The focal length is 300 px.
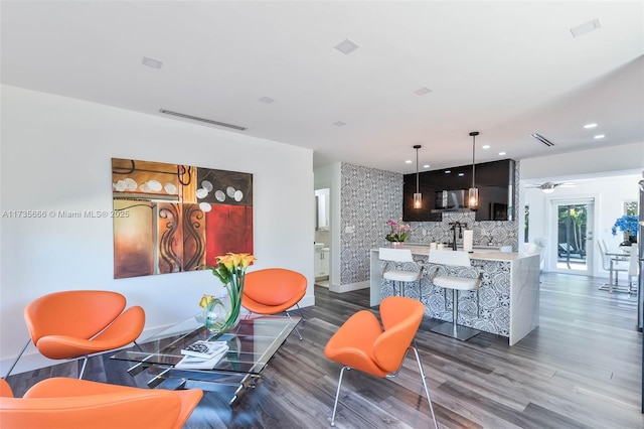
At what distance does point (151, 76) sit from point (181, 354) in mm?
2326

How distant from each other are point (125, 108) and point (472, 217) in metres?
6.50

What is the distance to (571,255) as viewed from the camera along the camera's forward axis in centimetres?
812

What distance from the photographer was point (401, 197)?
758 cm

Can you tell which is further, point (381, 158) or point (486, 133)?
point (381, 158)

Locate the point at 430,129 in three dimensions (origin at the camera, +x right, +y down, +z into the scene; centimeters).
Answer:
(145, -114, 395)

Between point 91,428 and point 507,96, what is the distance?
3808mm

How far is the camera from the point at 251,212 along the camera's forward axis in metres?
4.32

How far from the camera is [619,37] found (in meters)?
2.00

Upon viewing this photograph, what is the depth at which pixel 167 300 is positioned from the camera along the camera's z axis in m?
3.60

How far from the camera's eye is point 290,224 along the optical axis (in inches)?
190

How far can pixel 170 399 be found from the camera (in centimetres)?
127

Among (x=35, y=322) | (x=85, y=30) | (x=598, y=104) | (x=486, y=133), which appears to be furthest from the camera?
(x=486, y=133)

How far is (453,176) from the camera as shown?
6.48 metres

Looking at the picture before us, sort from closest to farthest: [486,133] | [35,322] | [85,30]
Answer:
[85,30] < [35,322] < [486,133]

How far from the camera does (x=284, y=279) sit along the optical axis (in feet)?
12.8

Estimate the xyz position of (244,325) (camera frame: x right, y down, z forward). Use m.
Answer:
(-0.78, 1.11, 2.96)

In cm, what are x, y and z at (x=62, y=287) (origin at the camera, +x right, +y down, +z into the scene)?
(-262, 74, 298)

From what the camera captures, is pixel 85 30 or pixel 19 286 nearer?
pixel 85 30

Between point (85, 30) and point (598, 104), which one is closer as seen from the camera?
point (85, 30)

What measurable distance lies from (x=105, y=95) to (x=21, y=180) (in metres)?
1.12

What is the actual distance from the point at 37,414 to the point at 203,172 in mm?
3134

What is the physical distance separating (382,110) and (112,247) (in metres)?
3.35
